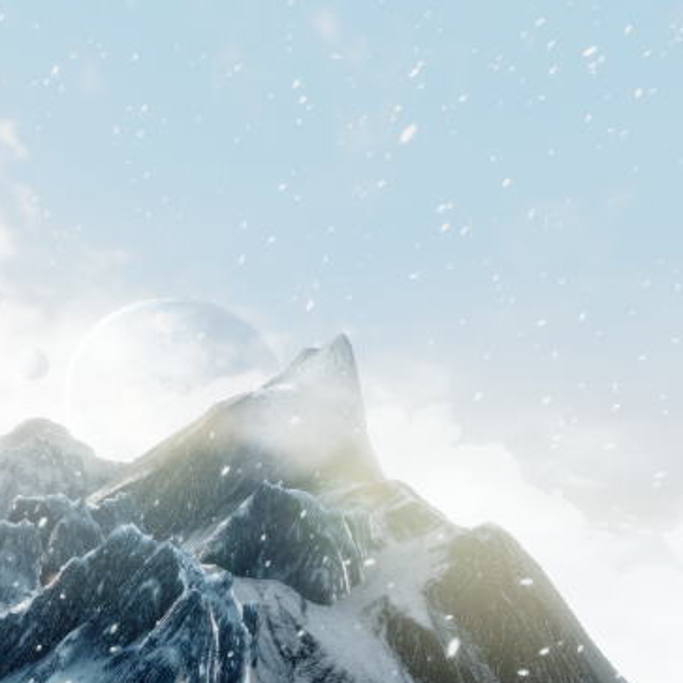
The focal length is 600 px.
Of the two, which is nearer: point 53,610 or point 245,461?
point 53,610

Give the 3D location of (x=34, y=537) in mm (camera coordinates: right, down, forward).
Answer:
(-14662, 9552, 26006)

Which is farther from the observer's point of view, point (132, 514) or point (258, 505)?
point (132, 514)

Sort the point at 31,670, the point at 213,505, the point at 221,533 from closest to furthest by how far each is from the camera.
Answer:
1. the point at 31,670
2. the point at 221,533
3. the point at 213,505

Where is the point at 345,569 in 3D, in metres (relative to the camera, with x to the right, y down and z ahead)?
(0.12, 8.71, 21.52)

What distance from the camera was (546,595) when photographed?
23.0m

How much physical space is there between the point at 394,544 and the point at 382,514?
10.1 feet

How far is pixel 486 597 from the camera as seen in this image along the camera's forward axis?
842 inches

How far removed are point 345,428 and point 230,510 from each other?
11.4 m

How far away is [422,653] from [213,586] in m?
7.13

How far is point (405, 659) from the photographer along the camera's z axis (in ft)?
57.9

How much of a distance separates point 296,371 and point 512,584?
36064 mm

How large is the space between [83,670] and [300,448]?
30473 mm

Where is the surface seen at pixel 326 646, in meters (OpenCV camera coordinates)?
(-0.44, 9.31, 16.91)

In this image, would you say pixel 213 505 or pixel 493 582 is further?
pixel 213 505

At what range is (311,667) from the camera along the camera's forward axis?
1591cm

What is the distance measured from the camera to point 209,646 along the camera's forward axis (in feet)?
42.3

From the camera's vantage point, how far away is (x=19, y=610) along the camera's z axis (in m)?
12.7

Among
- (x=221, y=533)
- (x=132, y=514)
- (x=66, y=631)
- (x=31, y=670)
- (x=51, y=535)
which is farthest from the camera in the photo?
(x=132, y=514)

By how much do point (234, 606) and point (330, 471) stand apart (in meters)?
22.1

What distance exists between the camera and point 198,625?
1303 centimetres

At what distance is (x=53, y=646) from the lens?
39.2ft

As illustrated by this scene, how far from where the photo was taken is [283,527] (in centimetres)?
2236
